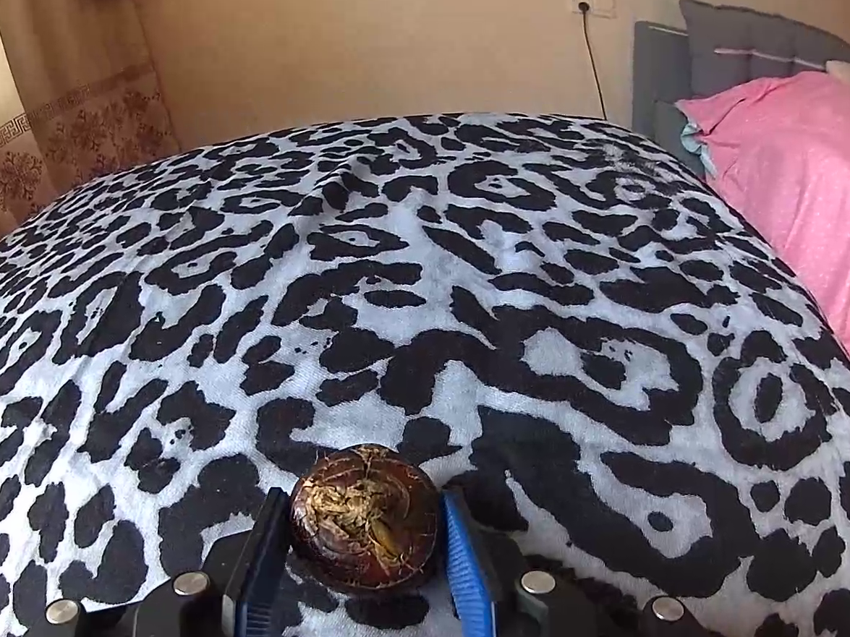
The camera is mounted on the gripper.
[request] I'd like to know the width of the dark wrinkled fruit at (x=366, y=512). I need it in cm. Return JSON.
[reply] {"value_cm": 3.8}
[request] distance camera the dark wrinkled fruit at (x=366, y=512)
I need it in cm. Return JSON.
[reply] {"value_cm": 10.4}
